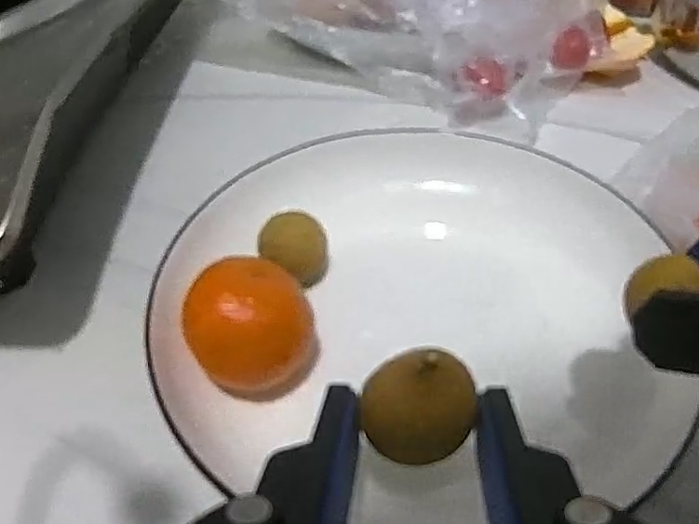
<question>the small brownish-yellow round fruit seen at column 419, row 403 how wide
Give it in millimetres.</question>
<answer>About 24 millimetres across.</answer>
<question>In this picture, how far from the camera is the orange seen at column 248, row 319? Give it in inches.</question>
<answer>The depth is 5.7 inches.</answer>
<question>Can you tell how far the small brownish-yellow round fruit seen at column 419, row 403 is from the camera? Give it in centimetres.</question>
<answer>Depth: 11.2 centimetres.</answer>
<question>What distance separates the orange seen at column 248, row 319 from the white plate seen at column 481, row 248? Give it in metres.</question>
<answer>Around 0.105 metres.</answer>
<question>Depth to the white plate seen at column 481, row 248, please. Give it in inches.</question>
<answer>About 8.7 inches.</answer>
